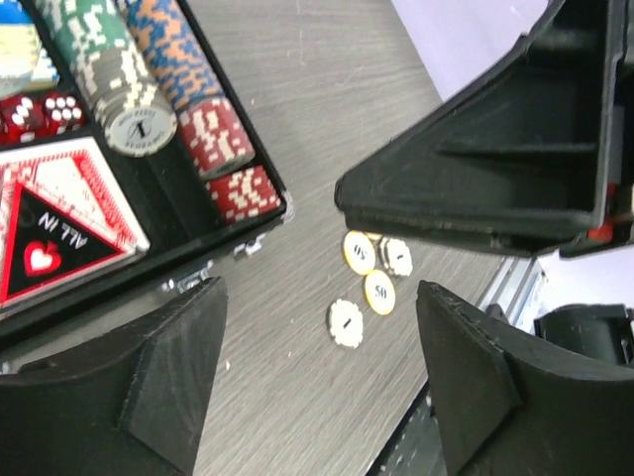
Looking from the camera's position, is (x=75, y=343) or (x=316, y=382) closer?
(x=75, y=343)

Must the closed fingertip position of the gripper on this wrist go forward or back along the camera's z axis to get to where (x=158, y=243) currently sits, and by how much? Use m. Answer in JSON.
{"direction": "forward", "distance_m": 0.083}

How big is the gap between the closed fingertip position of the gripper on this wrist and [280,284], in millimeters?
168

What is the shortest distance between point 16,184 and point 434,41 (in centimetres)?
59.7

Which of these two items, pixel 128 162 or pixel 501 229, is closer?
pixel 501 229

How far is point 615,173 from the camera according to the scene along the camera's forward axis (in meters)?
0.13

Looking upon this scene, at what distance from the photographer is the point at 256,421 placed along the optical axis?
0.27m

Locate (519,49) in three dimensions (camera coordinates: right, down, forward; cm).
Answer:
(6.5, -6.0, 13.4)

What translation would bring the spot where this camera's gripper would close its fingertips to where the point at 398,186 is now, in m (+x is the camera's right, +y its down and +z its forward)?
(0.026, -0.036, -0.008)

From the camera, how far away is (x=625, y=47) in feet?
0.41

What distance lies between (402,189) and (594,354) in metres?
0.31

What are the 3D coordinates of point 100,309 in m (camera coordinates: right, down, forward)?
(-0.098, 0.033, 0.195)

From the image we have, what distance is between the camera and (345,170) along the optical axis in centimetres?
41.3

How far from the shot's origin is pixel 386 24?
58.8 cm

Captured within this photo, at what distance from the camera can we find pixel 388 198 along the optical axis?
141 millimetres

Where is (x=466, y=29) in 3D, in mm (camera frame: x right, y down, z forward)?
(212, -295, 598)

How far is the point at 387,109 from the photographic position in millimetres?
509

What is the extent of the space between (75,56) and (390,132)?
346 mm

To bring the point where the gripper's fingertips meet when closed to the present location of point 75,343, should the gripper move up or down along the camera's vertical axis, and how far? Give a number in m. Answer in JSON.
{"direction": "down", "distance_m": 0.034}

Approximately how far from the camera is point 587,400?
2.01 inches

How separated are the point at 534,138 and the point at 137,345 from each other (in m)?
0.13

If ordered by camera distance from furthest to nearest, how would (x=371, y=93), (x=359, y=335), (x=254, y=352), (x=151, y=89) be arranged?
(x=371, y=93) > (x=359, y=335) > (x=254, y=352) > (x=151, y=89)

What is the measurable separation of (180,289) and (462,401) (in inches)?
6.56

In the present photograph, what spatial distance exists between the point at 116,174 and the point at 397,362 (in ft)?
0.89

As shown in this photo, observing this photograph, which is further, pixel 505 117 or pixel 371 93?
pixel 371 93

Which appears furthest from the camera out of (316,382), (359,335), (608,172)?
(359,335)

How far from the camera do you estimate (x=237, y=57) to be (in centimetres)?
36.1
